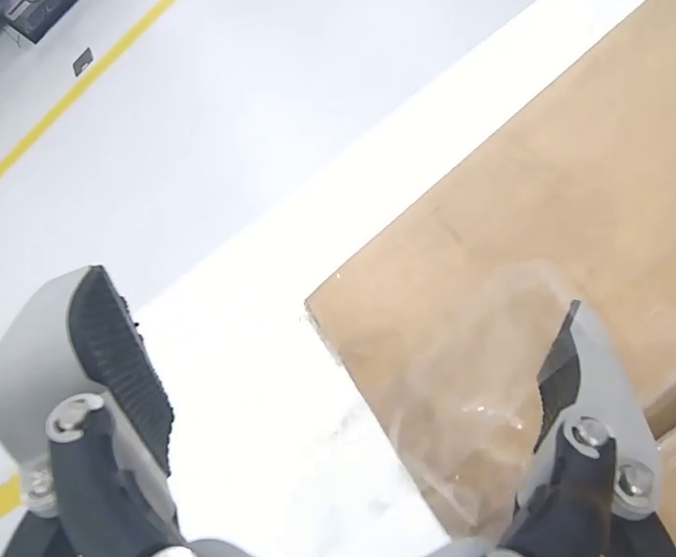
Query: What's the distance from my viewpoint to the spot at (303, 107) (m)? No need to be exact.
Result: 1.34m
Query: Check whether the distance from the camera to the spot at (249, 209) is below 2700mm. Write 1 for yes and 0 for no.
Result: 1
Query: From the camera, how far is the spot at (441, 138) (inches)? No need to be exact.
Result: 16in
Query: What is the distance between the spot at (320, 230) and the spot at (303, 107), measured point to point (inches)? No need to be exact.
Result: 41in
